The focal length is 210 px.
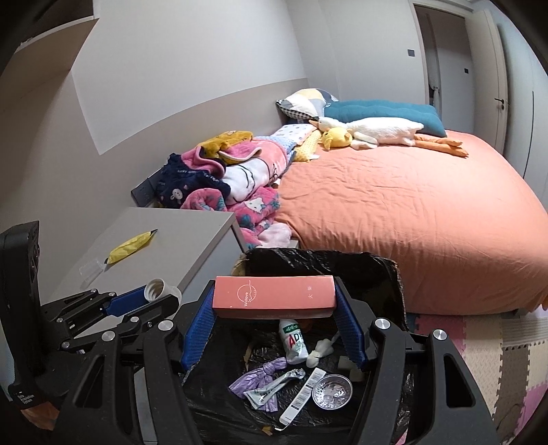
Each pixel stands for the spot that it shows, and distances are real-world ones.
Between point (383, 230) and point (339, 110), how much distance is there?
1.339 m

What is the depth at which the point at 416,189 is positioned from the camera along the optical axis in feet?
2.561

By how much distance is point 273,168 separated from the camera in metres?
0.930

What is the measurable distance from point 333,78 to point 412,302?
2.613m

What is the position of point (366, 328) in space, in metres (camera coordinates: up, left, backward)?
(-0.039, -0.037, -0.072)

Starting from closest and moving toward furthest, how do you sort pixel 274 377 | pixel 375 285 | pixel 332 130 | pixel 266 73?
pixel 375 285, pixel 274 377, pixel 332 130, pixel 266 73

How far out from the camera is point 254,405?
33.8cm

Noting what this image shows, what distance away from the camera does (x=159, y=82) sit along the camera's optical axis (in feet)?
2.019

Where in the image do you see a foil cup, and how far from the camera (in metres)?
[333, 390], 0.336 metres

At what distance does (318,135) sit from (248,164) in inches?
33.54

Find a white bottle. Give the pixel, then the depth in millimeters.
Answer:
(294, 339), 428 millimeters

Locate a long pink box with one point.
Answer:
(274, 297)

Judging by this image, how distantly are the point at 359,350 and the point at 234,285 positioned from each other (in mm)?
70

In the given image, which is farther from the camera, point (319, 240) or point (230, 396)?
point (319, 240)

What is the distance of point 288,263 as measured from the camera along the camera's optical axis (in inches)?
16.87

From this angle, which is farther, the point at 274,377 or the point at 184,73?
the point at 184,73

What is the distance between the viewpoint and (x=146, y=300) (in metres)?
0.165

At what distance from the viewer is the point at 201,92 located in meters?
0.839

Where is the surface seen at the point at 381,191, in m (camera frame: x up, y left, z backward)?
(0.168, -0.468, -0.830)

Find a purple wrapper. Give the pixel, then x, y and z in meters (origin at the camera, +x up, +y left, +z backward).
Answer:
(260, 375), at (-0.331, 0.032, -0.397)

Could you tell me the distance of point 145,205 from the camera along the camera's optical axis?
68.7 centimetres
